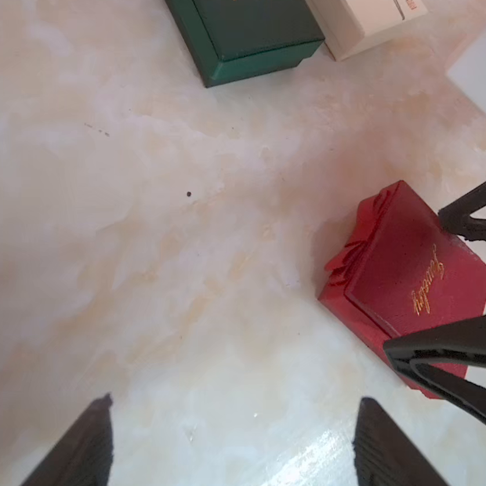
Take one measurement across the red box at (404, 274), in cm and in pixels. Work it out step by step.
Physical size ≈ 8.1 cm
Edge pixels: (349, 329), (447, 232)
Apparent size = √((447 - 349)² + (329 - 232)²) = 138 px
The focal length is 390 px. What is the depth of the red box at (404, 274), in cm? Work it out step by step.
Distance from the camera = focal length · physical size / apparent size = 390 · 8.1 / 138 = 22.9 cm
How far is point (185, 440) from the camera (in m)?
0.182
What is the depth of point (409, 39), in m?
0.360
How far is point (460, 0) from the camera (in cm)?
42.3
